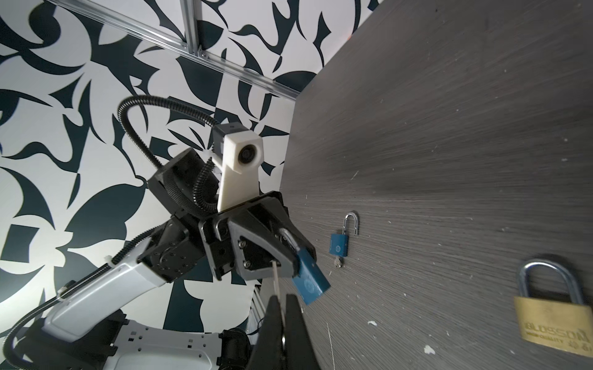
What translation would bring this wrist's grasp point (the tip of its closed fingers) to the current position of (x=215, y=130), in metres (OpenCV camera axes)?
(-0.064, -0.101, 0.104)

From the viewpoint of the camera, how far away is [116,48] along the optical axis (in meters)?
0.688

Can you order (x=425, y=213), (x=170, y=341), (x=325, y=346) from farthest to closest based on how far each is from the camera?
1. (x=170, y=341)
2. (x=325, y=346)
3. (x=425, y=213)

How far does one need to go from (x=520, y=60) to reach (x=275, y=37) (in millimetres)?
594

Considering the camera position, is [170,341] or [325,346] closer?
[325,346]

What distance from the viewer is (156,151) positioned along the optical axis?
716 mm

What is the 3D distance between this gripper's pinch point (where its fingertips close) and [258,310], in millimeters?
710

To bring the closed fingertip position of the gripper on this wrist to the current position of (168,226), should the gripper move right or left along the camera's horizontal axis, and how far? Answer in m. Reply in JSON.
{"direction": "left", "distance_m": 0.161}

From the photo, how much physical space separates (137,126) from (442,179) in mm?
836

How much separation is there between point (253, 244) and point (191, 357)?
1.190ft

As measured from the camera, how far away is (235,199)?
223mm

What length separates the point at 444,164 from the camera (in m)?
0.232

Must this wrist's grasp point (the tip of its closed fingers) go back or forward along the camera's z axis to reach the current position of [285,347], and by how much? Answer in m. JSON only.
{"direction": "back", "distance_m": 0.028}

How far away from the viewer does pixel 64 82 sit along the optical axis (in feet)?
2.090

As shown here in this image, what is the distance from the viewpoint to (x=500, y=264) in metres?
0.172

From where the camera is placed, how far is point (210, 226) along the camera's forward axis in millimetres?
211

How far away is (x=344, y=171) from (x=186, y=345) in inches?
17.83

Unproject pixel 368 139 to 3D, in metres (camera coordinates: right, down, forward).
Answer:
(0.149, -0.079, 0.364)

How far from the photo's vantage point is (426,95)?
273mm

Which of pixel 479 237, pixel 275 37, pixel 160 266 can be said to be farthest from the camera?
pixel 275 37

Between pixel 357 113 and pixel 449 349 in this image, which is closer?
pixel 449 349

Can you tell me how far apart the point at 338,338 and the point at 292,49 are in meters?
0.717

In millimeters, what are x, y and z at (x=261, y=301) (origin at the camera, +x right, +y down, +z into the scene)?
(-75, 363, 708)

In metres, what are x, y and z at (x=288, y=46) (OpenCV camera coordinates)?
(0.015, -0.414, 0.647)

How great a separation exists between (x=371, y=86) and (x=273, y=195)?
0.954 ft

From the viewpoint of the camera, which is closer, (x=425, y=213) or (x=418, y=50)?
(x=425, y=213)

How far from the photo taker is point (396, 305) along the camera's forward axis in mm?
249
